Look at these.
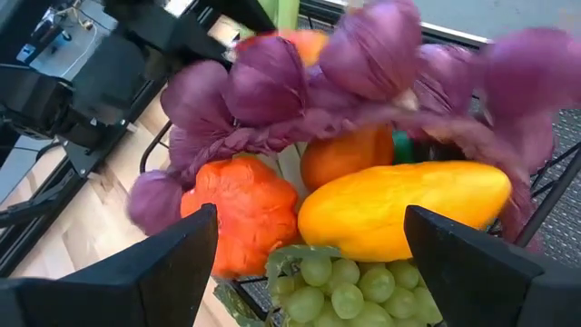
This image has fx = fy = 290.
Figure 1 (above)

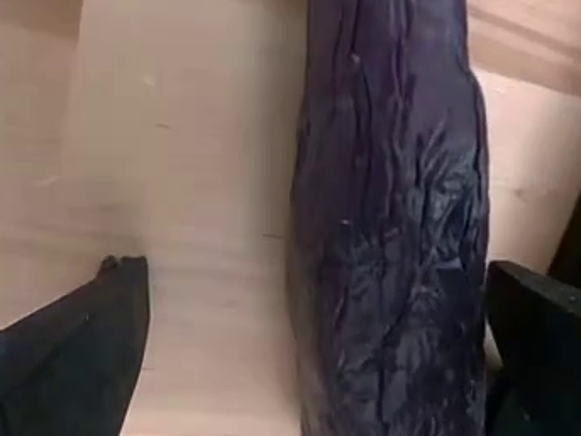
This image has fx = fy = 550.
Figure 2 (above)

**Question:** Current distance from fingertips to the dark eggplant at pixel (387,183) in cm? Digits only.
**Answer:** 3.0

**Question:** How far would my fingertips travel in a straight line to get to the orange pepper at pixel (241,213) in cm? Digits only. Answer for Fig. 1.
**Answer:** 6.7

